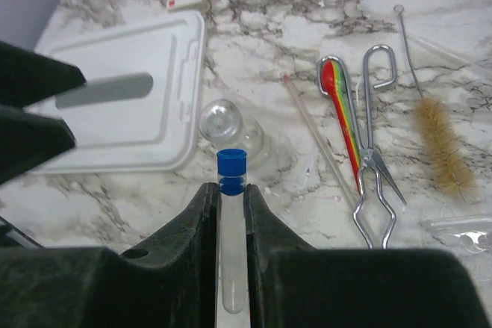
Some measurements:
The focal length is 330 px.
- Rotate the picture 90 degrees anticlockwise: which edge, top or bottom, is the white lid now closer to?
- Bottom.
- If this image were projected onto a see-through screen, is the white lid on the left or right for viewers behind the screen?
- Right.
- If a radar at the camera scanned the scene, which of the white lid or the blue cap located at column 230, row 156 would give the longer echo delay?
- The white lid.
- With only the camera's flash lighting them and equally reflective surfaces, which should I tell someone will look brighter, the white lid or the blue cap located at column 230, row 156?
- The blue cap.
